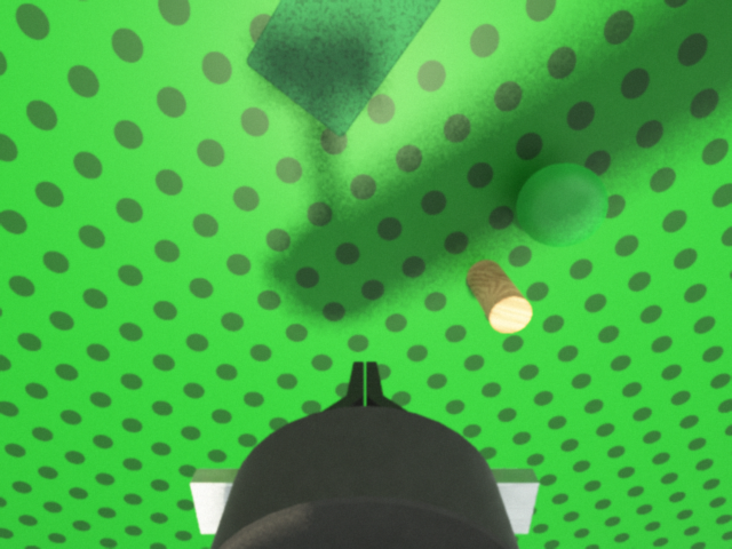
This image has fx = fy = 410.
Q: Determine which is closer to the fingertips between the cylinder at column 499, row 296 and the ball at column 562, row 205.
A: cylinder
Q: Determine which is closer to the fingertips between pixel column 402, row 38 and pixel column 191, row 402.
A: pixel column 402, row 38
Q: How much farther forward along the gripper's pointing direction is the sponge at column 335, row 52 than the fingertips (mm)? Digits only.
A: 115
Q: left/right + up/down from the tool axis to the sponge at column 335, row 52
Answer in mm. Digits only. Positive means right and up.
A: -16, 136
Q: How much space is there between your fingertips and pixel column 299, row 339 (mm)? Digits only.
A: 192
